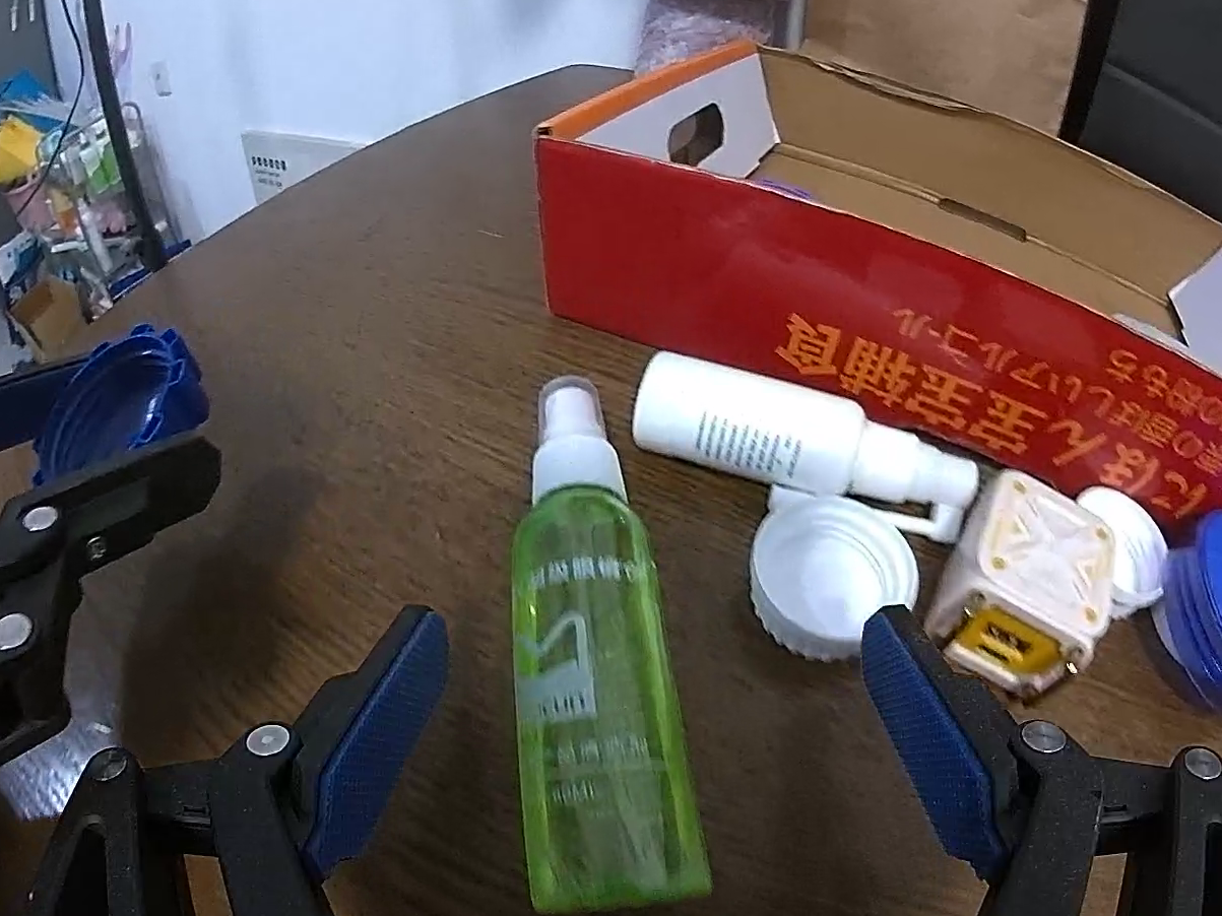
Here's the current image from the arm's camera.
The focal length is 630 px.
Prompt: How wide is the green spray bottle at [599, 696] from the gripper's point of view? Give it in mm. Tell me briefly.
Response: The green spray bottle at [599, 696] measures 29 millimeters across.

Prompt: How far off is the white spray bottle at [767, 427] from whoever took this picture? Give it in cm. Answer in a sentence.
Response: Along the camera's viewing axis, the white spray bottle at [767, 427] is 15.7 centimeters out.

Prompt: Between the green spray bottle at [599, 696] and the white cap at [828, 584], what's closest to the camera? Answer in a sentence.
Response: Of the green spray bottle at [599, 696] and the white cap at [828, 584], the one in front from the camera's view is the green spray bottle.

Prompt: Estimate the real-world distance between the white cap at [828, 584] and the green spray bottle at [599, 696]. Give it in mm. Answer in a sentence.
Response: In the real scene, the white cap at [828, 584] and the green spray bottle at [599, 696] are separated by 62 millimeters, point to point.

